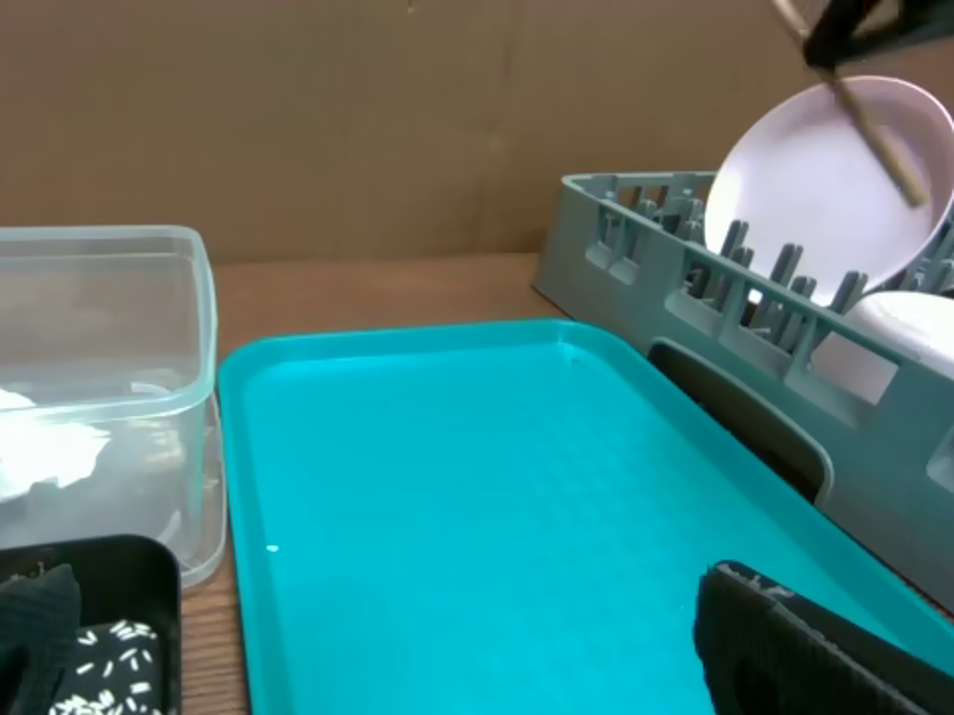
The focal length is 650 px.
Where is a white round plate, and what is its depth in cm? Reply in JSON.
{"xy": [801, 184], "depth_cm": 53.0}
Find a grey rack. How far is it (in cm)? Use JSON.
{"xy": [931, 506], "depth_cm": 32.1}
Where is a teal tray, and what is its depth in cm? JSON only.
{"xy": [492, 492], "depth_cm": 36.1}
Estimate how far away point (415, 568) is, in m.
0.311
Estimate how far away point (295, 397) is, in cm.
42.3
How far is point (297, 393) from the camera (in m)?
0.427
